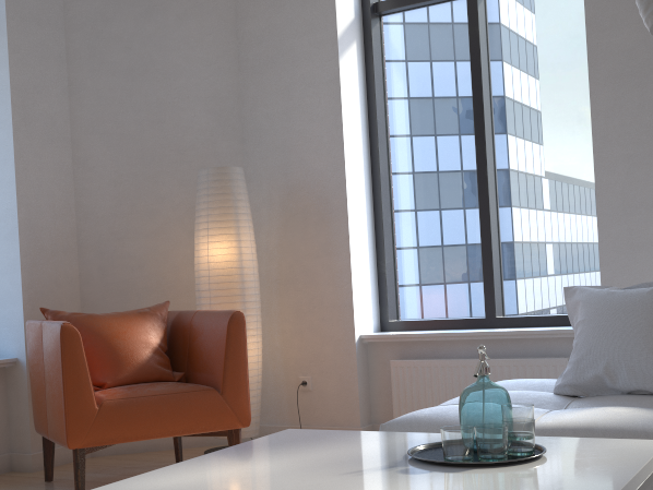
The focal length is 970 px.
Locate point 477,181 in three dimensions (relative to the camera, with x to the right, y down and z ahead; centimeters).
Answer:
(82, -34, 539)

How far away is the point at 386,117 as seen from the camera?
5.77 metres

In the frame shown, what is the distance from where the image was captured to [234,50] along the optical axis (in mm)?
5691

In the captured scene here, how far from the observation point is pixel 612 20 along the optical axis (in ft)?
15.6

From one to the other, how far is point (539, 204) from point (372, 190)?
0.94m

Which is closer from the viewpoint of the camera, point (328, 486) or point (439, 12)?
point (328, 486)

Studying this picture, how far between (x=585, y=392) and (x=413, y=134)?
243 cm

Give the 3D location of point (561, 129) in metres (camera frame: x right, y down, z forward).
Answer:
(1.24, -0.61, 5.32)

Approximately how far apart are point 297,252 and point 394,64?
4.10ft

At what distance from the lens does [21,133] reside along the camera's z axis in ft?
16.5

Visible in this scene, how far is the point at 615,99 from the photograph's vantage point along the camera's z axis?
187 inches

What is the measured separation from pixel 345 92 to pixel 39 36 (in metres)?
1.70

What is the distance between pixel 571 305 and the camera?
387 cm

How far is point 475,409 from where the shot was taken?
2.42 metres

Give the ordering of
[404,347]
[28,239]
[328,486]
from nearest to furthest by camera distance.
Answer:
[328,486] < [28,239] < [404,347]

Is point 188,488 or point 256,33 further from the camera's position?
point 256,33

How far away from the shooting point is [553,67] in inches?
210

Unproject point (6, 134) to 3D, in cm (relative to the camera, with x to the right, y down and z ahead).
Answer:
(-168, -58, 499)

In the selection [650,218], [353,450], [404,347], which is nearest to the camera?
[353,450]

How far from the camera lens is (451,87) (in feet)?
18.4

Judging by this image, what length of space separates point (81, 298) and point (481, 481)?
12.1ft

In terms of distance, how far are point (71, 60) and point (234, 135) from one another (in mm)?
1016

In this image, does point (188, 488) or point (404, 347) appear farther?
point (404, 347)
